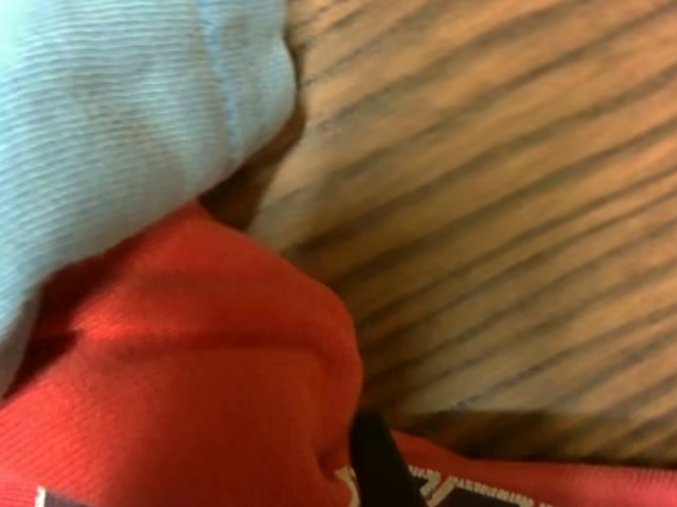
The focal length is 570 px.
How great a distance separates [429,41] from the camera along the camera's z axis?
4.02 inches

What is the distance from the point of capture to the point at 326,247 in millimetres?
104

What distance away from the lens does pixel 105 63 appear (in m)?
0.07

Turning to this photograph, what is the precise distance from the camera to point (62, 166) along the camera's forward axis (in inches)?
2.66

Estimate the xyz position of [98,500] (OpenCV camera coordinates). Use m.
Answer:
(-0.029, 0.029, 0.066)

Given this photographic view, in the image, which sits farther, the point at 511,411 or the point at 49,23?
the point at 511,411

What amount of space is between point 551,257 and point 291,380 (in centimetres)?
5.6

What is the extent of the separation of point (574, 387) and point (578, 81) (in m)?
0.06

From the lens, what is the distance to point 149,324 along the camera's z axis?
72 millimetres

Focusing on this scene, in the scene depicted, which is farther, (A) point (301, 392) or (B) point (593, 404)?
(B) point (593, 404)

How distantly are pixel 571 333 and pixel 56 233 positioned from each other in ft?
0.29

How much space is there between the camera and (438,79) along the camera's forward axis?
0.10 meters

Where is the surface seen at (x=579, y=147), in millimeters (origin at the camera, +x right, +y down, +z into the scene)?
(43, -19, 106)

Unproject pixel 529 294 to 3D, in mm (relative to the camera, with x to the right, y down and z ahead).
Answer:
(34, 7, 106)

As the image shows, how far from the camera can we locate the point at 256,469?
6.9cm

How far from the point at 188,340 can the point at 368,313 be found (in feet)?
0.13

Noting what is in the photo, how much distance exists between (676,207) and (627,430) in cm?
4.2

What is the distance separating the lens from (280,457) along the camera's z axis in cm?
7.0

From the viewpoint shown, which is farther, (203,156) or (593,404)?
(593,404)

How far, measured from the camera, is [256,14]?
89mm

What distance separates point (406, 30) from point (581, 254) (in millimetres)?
51
